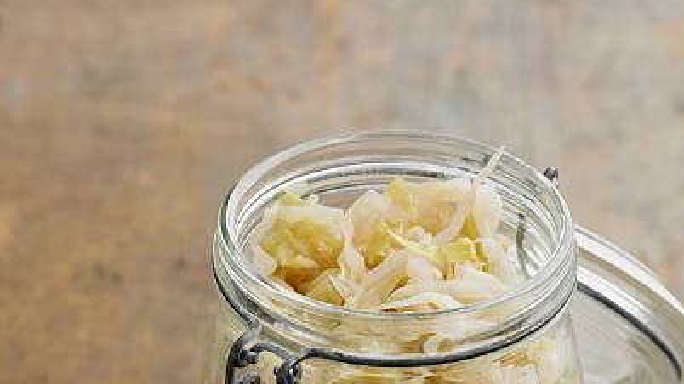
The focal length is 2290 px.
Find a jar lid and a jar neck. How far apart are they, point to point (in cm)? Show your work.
Jar lid: at (632, 328), depth ≈ 69.1 cm
Jar neck: at (405, 328), depth ≈ 59.4 cm
Gap across the image ≈ 6.9 cm
Depth gap = 69.1 - 59.4 = 9.7 cm
Straight-line distance = sqrt(gap across the image^2 + depth gap^2) = sqrt(6.9^2 + 9.7^2) = 11.9 cm
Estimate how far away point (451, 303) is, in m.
0.604
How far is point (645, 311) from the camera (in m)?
0.683
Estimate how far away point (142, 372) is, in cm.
83.7
